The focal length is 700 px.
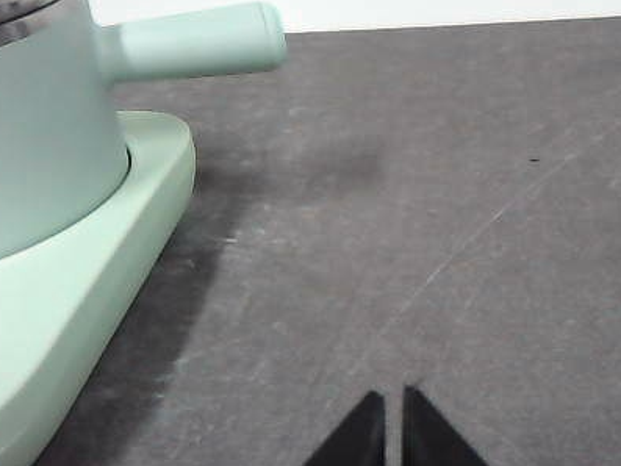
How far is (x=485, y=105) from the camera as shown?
0.518 meters

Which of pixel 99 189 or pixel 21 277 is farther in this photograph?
pixel 99 189

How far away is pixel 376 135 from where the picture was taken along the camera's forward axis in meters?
0.494

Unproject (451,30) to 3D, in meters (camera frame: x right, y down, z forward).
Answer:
(0.136, -0.197, 0.677)

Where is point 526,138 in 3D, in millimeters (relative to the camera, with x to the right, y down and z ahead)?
(146, -64, 466)

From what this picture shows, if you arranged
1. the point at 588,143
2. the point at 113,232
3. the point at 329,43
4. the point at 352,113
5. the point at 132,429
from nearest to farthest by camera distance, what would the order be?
1. the point at 132,429
2. the point at 113,232
3. the point at 588,143
4. the point at 352,113
5. the point at 329,43

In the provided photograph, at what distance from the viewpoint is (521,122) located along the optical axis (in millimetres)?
488

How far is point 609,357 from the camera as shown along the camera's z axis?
0.937 feet

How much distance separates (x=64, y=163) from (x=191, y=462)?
0.133 metres

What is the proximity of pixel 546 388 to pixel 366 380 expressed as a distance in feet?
0.242

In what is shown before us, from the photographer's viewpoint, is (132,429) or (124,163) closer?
(132,429)

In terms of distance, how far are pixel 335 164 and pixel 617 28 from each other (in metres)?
0.355

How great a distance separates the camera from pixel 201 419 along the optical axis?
0.940 ft

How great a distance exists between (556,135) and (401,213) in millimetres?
142

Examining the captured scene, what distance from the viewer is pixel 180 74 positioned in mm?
334

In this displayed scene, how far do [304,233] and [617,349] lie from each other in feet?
0.584

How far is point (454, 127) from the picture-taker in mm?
492

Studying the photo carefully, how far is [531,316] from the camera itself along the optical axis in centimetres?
31.3

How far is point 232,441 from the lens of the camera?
0.901ft

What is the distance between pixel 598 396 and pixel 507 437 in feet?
0.140

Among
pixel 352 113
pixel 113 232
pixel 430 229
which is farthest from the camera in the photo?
pixel 352 113

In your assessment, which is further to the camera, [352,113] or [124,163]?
[352,113]

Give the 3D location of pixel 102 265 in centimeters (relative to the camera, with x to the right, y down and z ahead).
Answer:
(-8.1, 1.3, 29.0)
